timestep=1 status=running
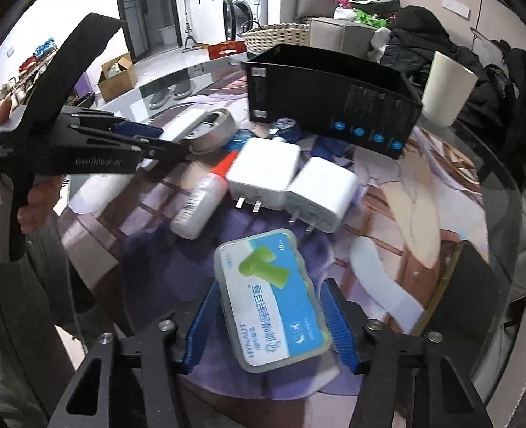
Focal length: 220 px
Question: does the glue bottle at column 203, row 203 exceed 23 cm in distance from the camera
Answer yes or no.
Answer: no

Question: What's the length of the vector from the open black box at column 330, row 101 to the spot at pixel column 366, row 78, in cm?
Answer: about 10.2 cm

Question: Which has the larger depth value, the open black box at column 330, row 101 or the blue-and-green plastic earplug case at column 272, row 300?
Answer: the open black box

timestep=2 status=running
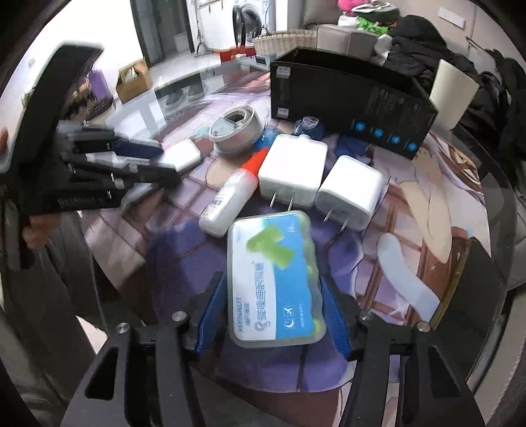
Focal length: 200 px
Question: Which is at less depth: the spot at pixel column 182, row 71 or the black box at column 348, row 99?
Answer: the black box at column 348, row 99

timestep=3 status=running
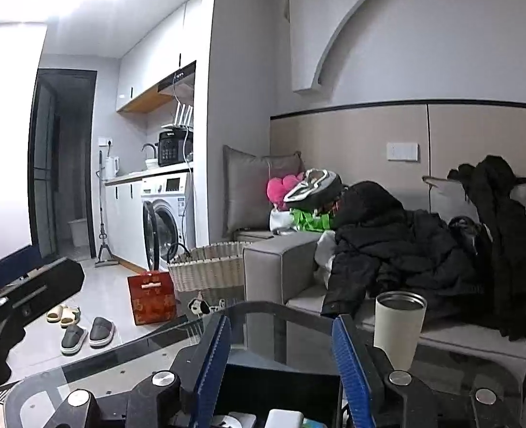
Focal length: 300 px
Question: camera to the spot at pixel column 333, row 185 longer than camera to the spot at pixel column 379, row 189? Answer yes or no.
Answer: yes

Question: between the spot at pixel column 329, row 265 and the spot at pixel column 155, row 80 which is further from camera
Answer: the spot at pixel column 155, row 80

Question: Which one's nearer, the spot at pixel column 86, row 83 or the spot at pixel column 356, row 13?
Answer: the spot at pixel column 356, row 13

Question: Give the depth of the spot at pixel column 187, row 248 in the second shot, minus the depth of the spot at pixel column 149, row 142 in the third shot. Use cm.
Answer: -297.7 cm

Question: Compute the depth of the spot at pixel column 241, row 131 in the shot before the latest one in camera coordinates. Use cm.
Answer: about 16.2 cm

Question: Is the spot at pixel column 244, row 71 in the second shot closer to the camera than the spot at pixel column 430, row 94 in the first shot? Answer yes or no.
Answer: no

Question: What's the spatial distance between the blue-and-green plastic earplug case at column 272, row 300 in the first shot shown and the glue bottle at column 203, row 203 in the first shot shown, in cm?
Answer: about 8.1 cm

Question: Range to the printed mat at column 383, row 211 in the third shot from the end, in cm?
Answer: about 16.4 cm

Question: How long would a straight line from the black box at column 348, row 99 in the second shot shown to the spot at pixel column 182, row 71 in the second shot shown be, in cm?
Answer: about 233.0 cm

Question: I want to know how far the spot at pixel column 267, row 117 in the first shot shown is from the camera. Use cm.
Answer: about 22.3 cm

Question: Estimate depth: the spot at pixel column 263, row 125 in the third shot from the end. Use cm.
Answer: about 23.0 cm

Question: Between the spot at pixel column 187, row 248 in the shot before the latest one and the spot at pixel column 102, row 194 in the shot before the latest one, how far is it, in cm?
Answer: about 7.4 cm

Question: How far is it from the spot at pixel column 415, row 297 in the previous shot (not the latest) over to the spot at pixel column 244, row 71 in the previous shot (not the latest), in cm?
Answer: about 47.7 cm

